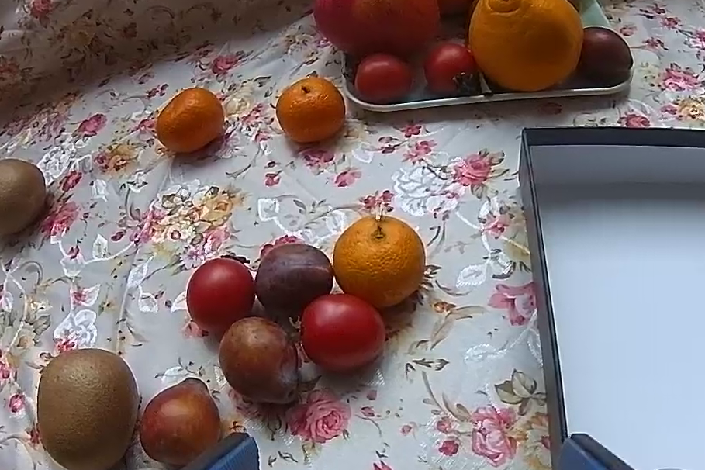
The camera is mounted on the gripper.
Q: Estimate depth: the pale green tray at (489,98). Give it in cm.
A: About 32.3 centimeters.
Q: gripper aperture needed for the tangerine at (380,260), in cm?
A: 4.3 centimeters, roughly.
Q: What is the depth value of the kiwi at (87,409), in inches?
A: Estimated at 8.6 inches.
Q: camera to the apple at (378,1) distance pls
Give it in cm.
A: Looks like 30.1 centimeters.
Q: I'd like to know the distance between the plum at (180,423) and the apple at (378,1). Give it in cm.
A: Somewhere around 25.0 centimeters.
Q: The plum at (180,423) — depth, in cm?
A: I'd estimate 22.4 centimeters.
